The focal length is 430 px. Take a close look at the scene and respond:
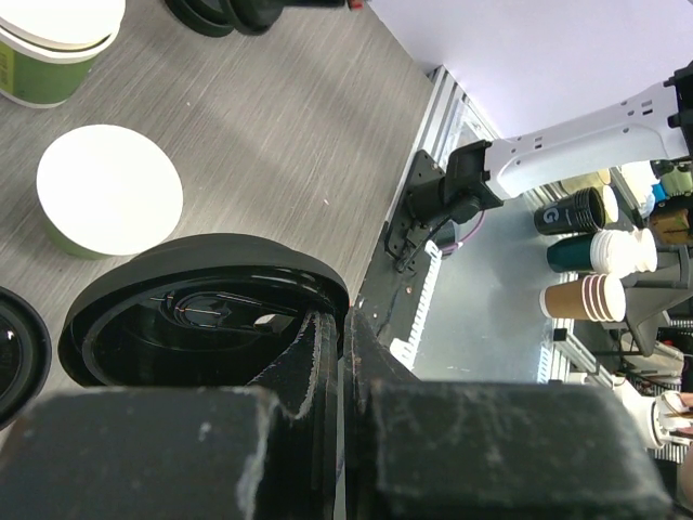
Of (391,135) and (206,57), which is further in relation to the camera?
(391,135)

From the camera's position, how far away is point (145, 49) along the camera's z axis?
1.388 ft

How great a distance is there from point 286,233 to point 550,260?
66.1 centimetres

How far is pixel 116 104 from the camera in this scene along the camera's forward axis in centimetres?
39.6

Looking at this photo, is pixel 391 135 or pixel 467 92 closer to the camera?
pixel 391 135

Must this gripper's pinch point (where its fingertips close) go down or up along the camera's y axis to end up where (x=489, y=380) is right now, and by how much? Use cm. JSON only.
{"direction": "down", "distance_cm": 18.1}

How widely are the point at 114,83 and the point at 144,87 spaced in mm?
27

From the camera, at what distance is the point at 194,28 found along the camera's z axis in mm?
458

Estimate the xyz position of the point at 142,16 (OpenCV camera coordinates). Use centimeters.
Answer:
(-20.8, -24.9, 42.6)

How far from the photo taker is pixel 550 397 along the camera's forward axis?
0.034m

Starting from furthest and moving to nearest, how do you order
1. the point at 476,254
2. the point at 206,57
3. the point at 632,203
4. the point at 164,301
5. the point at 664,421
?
the point at 632,203 > the point at 664,421 > the point at 476,254 > the point at 206,57 > the point at 164,301

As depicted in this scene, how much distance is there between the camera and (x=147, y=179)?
29.5 centimetres

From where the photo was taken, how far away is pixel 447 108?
0.774m

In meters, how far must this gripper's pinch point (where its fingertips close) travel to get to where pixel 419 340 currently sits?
0.487

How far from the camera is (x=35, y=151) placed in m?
0.348

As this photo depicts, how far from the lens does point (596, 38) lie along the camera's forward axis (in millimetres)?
660

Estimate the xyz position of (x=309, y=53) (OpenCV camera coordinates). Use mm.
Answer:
(-52, -282, 572)

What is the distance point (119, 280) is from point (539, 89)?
824mm

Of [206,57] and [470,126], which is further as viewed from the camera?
[470,126]

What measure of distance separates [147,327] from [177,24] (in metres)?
0.422

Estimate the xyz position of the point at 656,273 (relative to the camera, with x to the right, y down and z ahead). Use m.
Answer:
(1.236, 0.045, 1.680)

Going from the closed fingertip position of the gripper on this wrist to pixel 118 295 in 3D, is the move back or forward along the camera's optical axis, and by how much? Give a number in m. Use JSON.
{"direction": "back", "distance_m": 0.025}

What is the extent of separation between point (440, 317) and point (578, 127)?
324 mm

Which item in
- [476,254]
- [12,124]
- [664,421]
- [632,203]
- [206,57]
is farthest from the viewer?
[632,203]

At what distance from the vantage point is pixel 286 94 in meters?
0.534

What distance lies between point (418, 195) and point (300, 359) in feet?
1.809

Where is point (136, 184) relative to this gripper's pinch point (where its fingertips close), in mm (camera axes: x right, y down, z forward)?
(-141, -71, 140)
